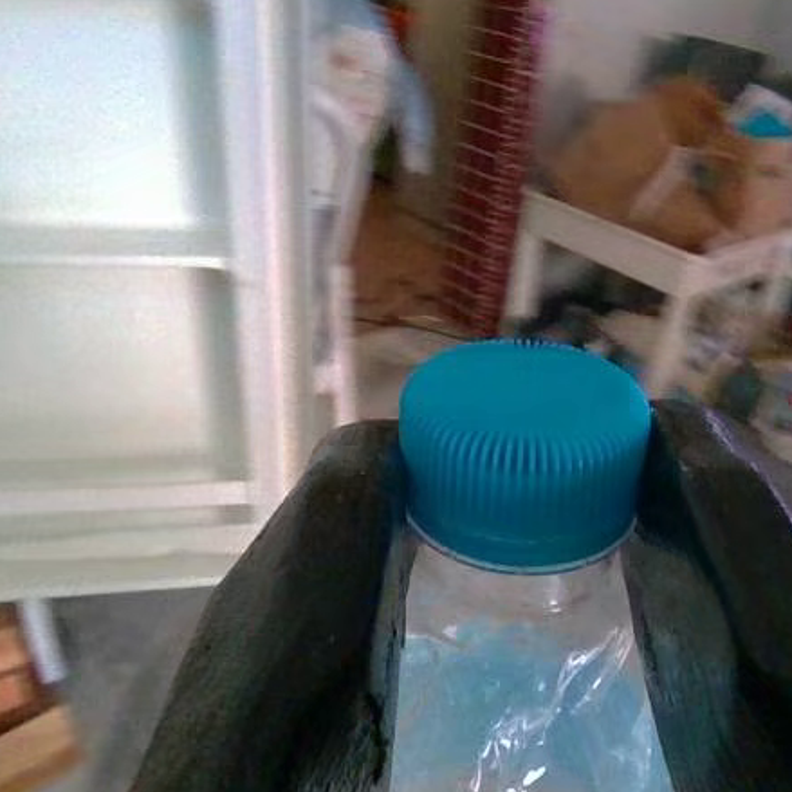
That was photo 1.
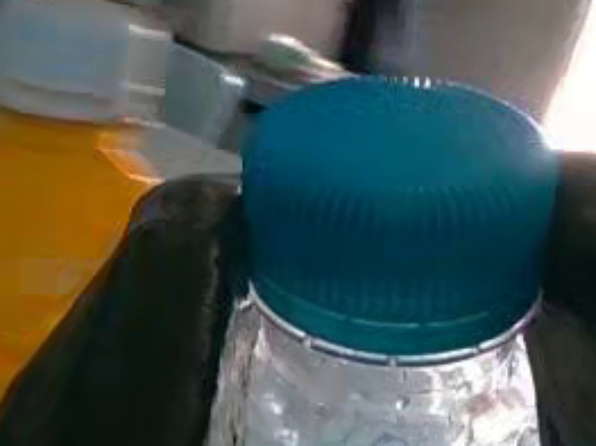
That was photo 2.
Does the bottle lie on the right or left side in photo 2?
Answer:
right
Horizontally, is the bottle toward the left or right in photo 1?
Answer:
right
